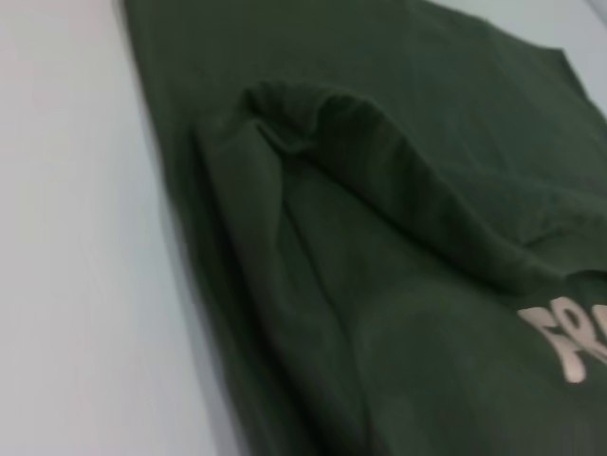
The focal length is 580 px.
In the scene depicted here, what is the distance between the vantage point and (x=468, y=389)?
0.803 feet

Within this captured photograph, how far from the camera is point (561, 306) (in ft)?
1.080

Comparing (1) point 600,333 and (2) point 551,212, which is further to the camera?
(2) point 551,212

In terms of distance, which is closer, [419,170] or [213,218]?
[213,218]

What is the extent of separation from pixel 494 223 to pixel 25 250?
10.16 inches

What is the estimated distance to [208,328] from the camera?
20.4 cm

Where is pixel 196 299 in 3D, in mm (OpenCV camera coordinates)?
(-36, 25, 209)

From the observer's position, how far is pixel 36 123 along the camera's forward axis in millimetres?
217

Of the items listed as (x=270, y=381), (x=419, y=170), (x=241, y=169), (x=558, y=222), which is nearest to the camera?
(x=270, y=381)

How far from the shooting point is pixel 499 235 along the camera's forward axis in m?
0.337

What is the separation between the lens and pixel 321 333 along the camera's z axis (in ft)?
0.713

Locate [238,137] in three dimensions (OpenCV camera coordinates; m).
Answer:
(-0.026, -0.042, 0.259)

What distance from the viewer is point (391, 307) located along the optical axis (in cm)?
24.9

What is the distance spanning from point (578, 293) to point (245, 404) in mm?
240

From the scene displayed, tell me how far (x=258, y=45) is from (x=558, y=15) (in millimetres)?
589

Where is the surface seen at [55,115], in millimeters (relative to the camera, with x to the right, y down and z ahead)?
(-93, -45, 224)

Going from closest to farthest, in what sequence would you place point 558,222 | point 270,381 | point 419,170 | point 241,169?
point 270,381 → point 241,169 → point 419,170 → point 558,222

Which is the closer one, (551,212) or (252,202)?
(252,202)

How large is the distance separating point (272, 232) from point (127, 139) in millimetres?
70

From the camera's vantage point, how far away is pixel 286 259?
0.236 meters

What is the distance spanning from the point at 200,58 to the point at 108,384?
17.2 centimetres

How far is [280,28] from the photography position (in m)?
0.343

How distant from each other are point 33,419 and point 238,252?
0.094 metres
